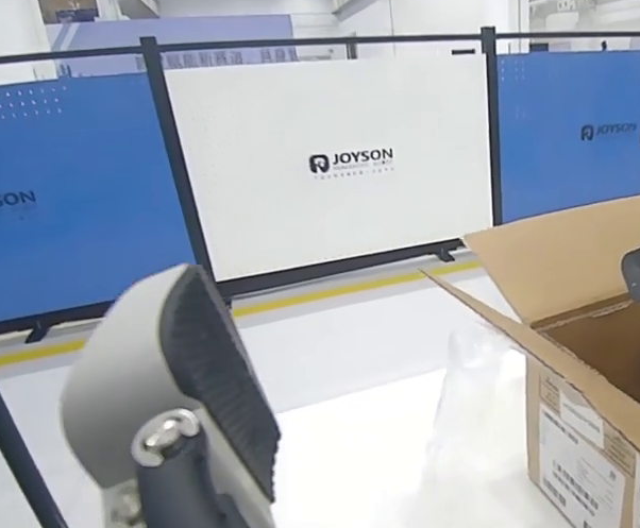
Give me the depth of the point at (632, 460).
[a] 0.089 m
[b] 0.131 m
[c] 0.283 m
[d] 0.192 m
[c] 0.283 m
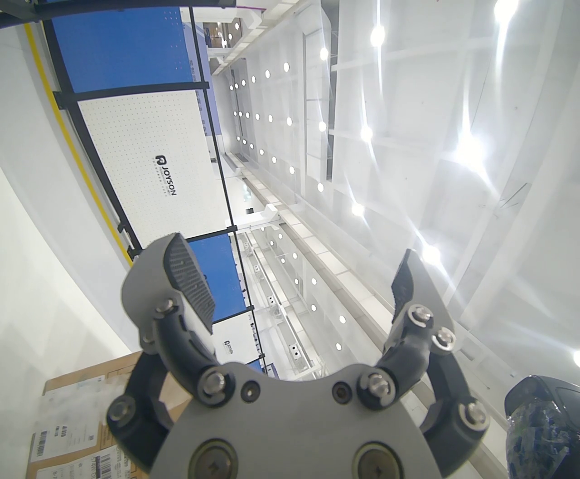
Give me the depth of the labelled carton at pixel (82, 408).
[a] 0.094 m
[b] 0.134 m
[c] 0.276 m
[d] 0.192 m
[c] 0.276 m
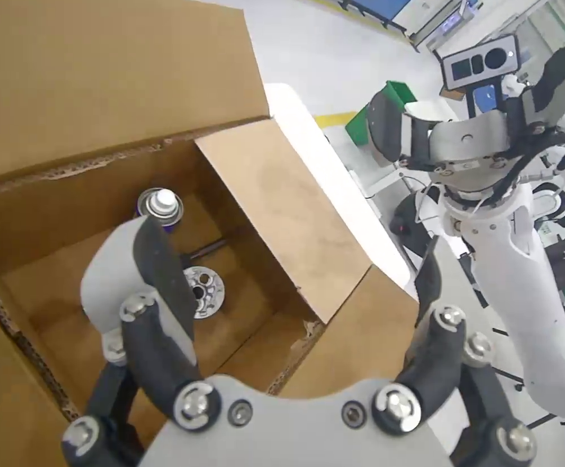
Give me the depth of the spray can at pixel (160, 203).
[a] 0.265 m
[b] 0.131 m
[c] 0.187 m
[a] 0.265 m
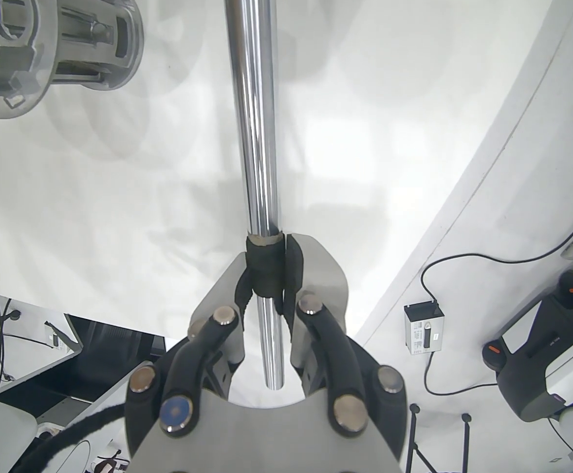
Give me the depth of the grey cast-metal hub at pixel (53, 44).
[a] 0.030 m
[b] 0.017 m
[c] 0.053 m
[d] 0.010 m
[c] 0.053 m
